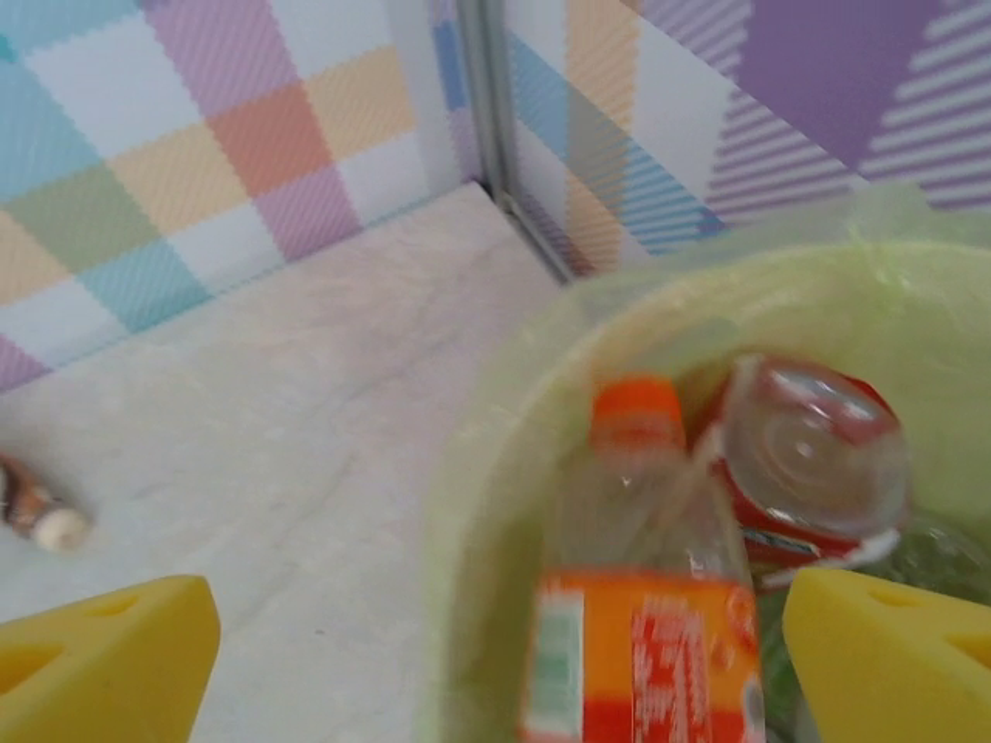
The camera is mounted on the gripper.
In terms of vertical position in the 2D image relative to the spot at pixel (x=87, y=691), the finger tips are further up.
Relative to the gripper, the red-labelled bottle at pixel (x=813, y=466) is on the right.
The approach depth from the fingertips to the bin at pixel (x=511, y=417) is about 8cm.
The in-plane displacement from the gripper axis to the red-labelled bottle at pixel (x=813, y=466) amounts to 11cm to the right and 4cm down.
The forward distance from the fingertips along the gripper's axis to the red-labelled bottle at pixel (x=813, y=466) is 10cm.
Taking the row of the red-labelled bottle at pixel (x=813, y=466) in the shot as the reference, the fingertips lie below it.
